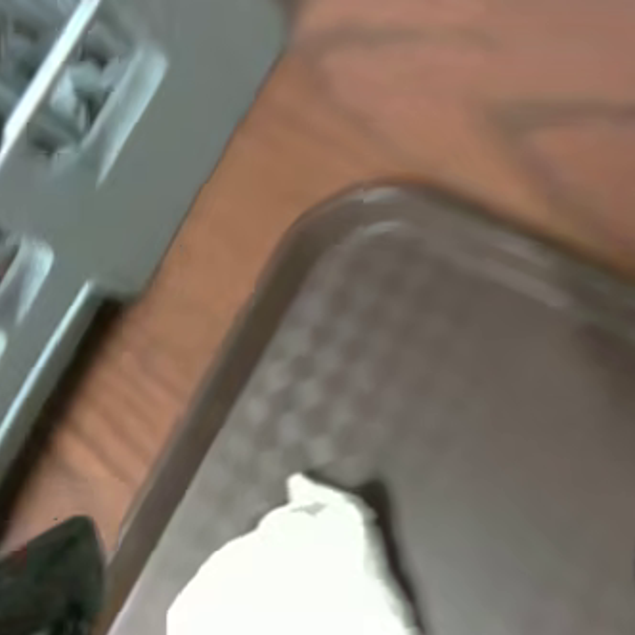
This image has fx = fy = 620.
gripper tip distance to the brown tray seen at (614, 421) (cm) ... 18
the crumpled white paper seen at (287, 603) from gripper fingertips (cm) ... 16
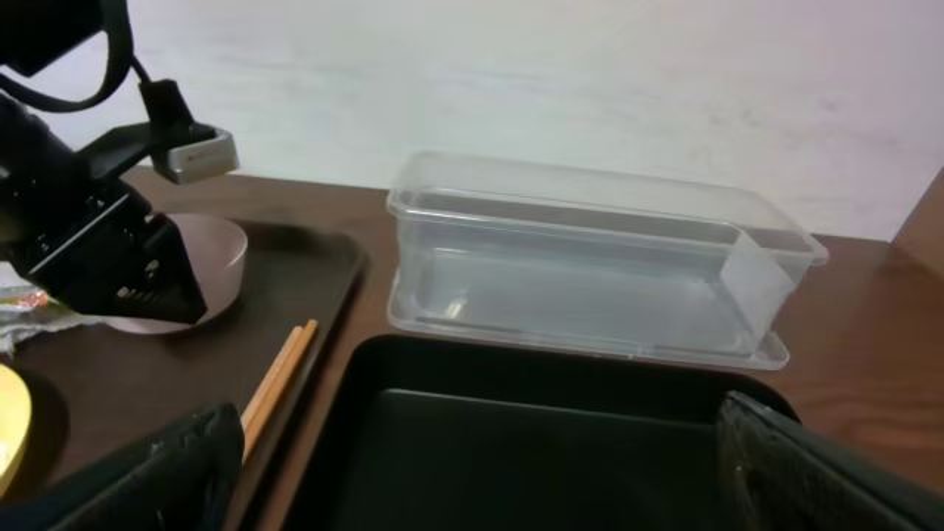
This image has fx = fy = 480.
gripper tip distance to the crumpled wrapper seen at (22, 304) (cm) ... 39
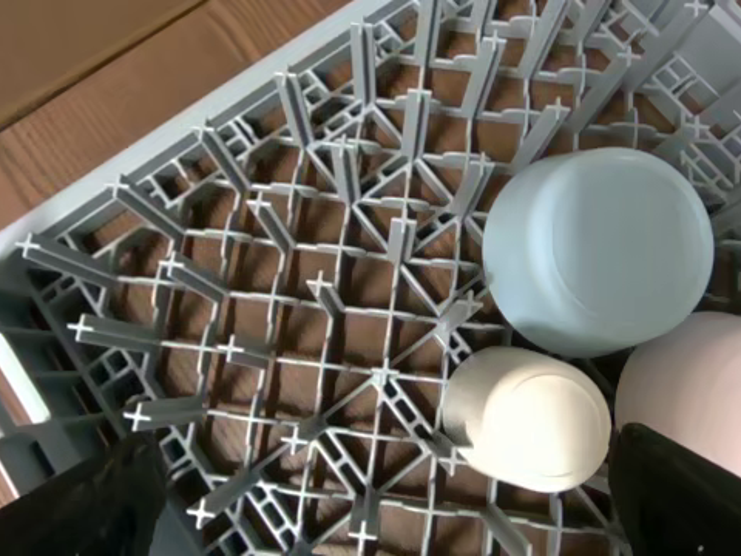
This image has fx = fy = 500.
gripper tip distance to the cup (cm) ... 15
